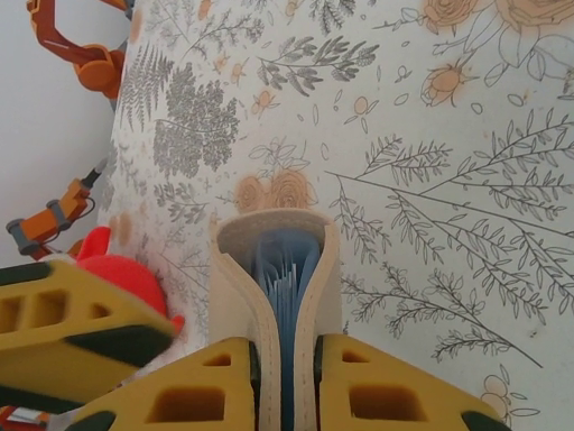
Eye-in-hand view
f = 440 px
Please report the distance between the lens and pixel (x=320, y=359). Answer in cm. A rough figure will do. approximately 8 centimeters
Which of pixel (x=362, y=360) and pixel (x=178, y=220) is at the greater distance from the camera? pixel (x=178, y=220)
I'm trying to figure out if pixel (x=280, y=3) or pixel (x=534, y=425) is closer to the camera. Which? pixel (x=534, y=425)
